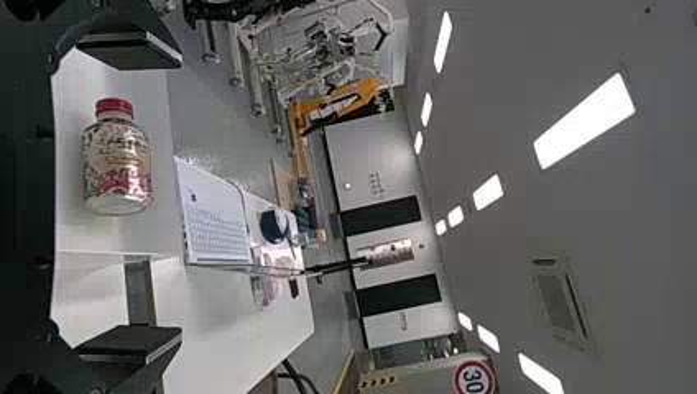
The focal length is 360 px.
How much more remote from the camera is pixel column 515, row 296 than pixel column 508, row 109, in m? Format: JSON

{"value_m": 0.94}

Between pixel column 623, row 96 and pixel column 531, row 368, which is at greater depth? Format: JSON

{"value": "pixel column 531, row 368"}

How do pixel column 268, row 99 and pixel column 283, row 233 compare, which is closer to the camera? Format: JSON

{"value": "pixel column 283, row 233"}

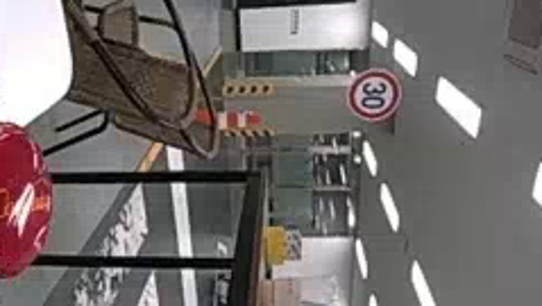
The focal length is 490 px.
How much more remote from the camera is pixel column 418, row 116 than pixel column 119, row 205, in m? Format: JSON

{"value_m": 3.59}

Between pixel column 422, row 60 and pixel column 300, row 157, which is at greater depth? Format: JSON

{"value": "pixel column 300, row 157"}

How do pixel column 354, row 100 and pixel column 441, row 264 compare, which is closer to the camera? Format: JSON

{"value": "pixel column 354, row 100"}

